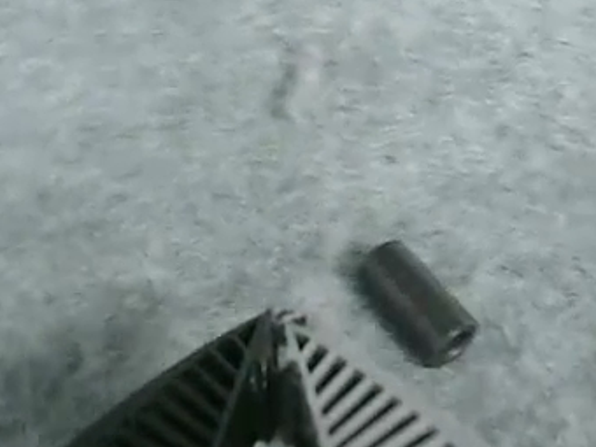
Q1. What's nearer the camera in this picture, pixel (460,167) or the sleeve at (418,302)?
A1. the sleeve at (418,302)

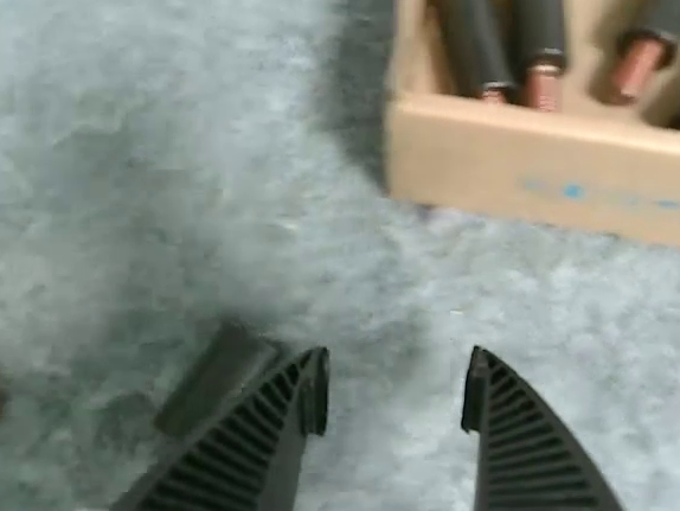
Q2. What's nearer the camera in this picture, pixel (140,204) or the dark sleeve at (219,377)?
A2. the dark sleeve at (219,377)

